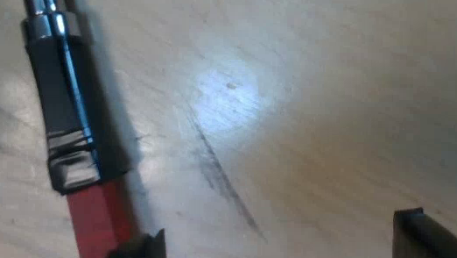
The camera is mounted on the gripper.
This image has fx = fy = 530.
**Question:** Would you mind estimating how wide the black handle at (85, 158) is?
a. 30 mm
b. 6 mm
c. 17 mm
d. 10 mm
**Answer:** a. 30 mm

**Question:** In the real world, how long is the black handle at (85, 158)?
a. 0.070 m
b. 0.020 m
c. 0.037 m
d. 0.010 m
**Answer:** a. 0.070 m

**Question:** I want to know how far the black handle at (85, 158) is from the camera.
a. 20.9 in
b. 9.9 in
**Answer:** b. 9.9 in

